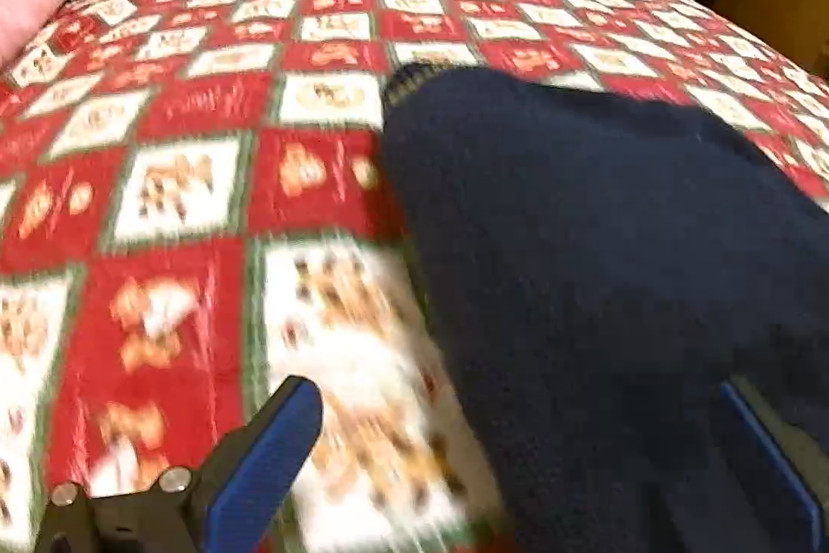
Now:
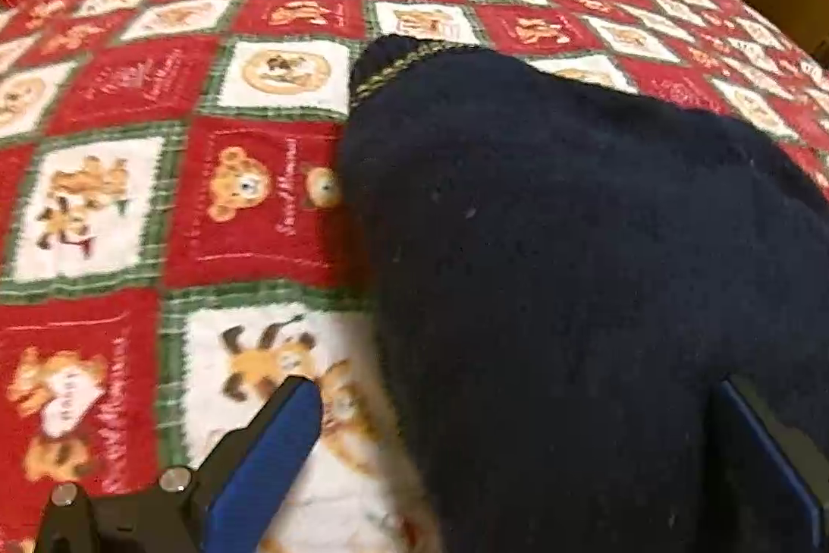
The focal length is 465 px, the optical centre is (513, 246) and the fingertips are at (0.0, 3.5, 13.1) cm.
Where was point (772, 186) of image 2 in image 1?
[733, 166]
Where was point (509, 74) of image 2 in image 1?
[507, 85]
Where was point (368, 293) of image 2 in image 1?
[403, 244]
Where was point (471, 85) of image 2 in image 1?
[476, 94]
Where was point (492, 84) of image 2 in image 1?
[494, 93]
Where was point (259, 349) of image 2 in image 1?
[324, 274]
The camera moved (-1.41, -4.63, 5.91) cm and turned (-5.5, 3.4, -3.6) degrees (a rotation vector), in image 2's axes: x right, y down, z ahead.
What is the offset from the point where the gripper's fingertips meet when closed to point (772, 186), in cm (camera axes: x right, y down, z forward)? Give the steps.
In image 1: (733, 166)
Lens distortion: too large to triangulate
Depth ≈ 19.1 cm
Right of the camera ≈ 12.1 cm
Down from the camera ≈ -2.8 cm
From the fingertips = (right, down, depth) - fingertips = (12.1, -2.8, 19.1) - (0.0, 3.5, 13.1) = (12.1, -6.3, 6.0) cm
Between the fingers? no
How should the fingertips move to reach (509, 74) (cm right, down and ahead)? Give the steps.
In image 1: (507, 85)
Lens distortion: too large to triangulate
Depth ≈ 16.8 cm
Right of the camera ≈ -0.2 cm
Down from the camera ≈ -6.5 cm
From the fingertips = (right, down, depth) - fingertips = (-0.2, -6.5, 16.8) - (0.0, 3.5, 13.1) = (-0.2, -10.0, 3.7) cm
Between the fingers? no
